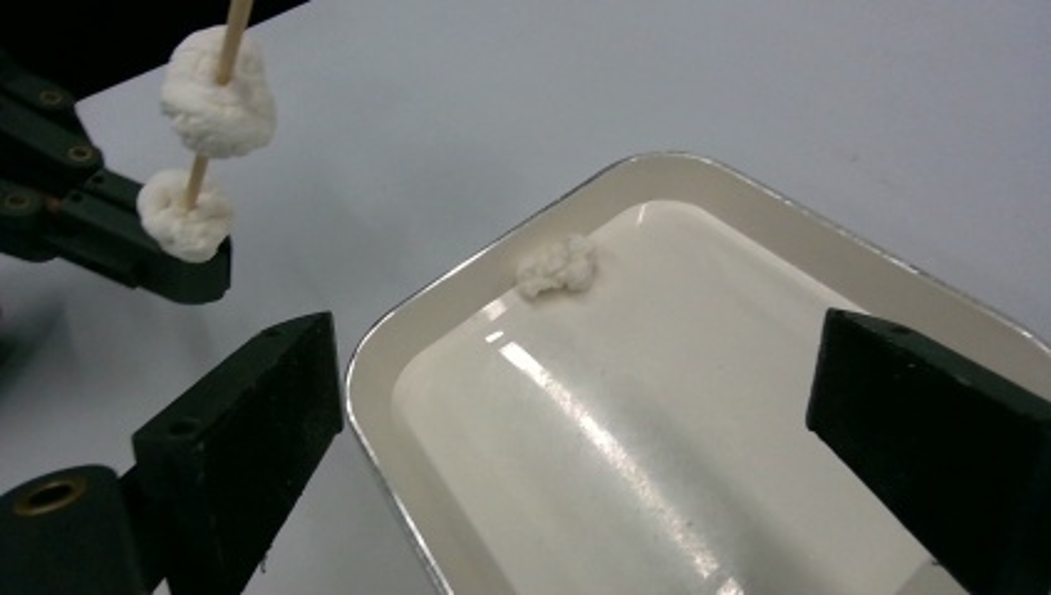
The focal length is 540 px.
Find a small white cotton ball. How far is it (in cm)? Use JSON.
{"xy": [187, 229], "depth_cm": 13.3}
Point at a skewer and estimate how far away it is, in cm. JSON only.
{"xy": [224, 70], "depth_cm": 10.8}
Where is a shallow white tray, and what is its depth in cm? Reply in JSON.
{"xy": [601, 459], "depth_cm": 15.0}
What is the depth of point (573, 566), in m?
0.135
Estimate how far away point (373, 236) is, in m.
0.229
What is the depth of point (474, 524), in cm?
14.6
